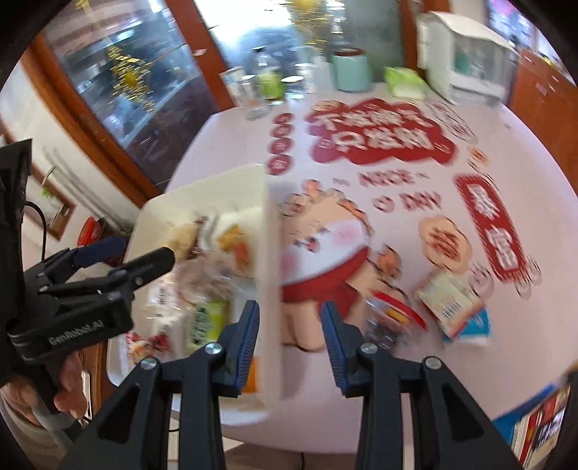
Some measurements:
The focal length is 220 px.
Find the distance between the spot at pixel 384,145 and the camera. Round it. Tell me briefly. The estimated depth of the spot at pixel 384,145 from the camera is 37 centimetres.
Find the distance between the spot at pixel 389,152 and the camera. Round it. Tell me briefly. The estimated depth of the spot at pixel 389,152 from the camera is 36 centimetres.
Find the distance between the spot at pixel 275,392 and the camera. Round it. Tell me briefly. The estimated depth of the spot at pixel 275,392 from the camera is 19 centimetres.
